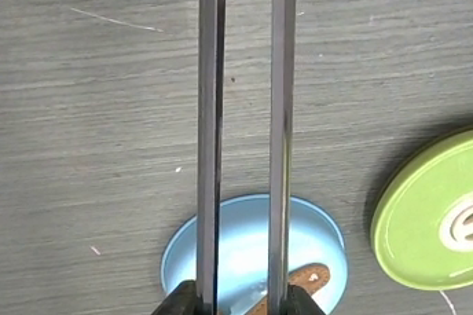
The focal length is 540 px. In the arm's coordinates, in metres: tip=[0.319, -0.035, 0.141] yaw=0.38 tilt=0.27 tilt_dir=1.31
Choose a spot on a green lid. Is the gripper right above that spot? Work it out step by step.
Green lid: at (472, 205)
Spot straight below the gripper: (195, 97)
Gap right in the image ≈ 0.155 m
Gap up in the image ≈ -0.071 m
Image right, in the arm's axes = (cos(yaw), sin(yaw)) = (cos(0.38), sin(0.38)) = (0.929, 0.371)
Image up, in the arm's axes = (-sin(yaw), cos(yaw)) = (-0.371, 0.929)
Move = gap right × image right + gap up × image up = 0.155 × (0.929, 0.371) + (-0.071) × (-0.371, 0.929) = (0.170, -0.008) m
Goal = tip + move = (0.319, -0.035) + (0.170, -0.008) = (0.489, -0.043) m
Distance to move = √(0.170² + (-0.008)²) = 0.170 m
Lined up (within 0.02 m)? 0.170 ≥ 0.02, so no
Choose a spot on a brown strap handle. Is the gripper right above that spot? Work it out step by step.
Brown strap handle: at (314, 275)
Spot straight below the gripper: (195, 97)
Gap right in the image ≈ 0.061 m
Gap up in the image ≈ -0.103 m
Image right, in the arm's axes = (cos(yaw), sin(yaw)) = (cos(0.38), sin(0.38)) = (0.929, 0.371)
Image up, in the arm's axes = (-sin(yaw), cos(yaw)) = (-0.371, 0.929)
Move = gap right × image right + gap up × image up = 0.061 × (0.929, 0.371) + (-0.103) × (-0.371, 0.929) = (0.095, -0.073) m
Goal = tip + move = (0.319, -0.035) + (0.095, -0.073) = (0.414, -0.108) m
Distance to move = √(0.095² + (-0.073)²) = 0.120 m
Lined up (within 0.02 m)? 0.120 ≥ 0.02, so no
